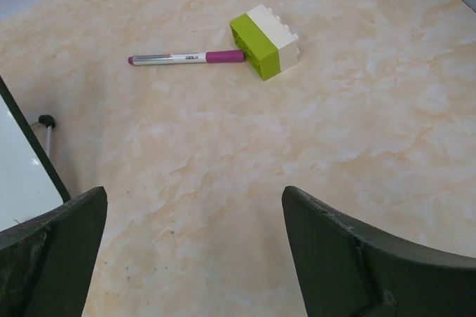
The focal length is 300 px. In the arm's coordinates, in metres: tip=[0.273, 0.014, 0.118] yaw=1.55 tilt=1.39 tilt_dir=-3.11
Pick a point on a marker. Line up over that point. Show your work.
Marker: pixel (226, 55)
Spot straight below the gripper: (240, 242)
Gap right in the picture ≈ 0.001 m
Gap up in the picture ≈ 0.189 m
Picture right, in the arm's axes = (cos(yaw), sin(yaw)) = (cos(1.55), sin(1.55)) = (0.021, 1.000)
Picture up, in the arm's axes = (-sin(yaw), cos(yaw)) = (-1.000, 0.021)
Move = gap right × picture right + gap up × picture up = 0.001 × (0.021, 1.000) + 0.189 × (-1.000, 0.021) = (-0.189, 0.005) m
Goal = tip + move = (0.273, 0.014) + (-0.189, 0.005) = (0.084, 0.019) m
Distance to move = √((-0.189)² + 0.005²) = 0.189 m
Already lined up (within 0.02 m)? 0.189 ≥ 0.02, so no
